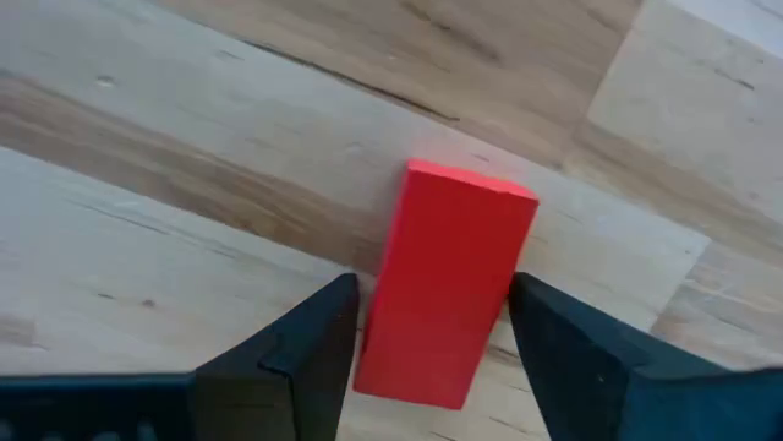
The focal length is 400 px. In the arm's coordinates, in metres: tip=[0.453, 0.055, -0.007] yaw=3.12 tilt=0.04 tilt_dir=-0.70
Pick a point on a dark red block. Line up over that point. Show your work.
Dark red block: at (452, 284)
Going straight down, the gripper lands at: (437, 289)
Gap right in the picture: about 0.001 m
Gap up in the picture: about 0.011 m
Picture right, in the arm's axes = (cos(yaw), sin(yaw)) = (cos(3.12), sin(3.12)) = (-1.000, 0.022)
Picture up, in the arm's axes = (-sin(yaw), cos(yaw)) = (-0.022, -1.000)
Move = gap right * picture right + gap up * picture up = 0.001 * (-1.000, 0.022) + 0.011 * (-0.022, -1.000) = (-0.001, -0.011) m
Target = tip + move = (0.453, 0.055) + (-0.001, -0.011) = (0.452, 0.044) m
Distance to move = sqrt((-0.001)^2 + (-0.011)^2) = 0.011 m
Lined up already (within 0.02 m)? 0.011 < 0.02, so yes
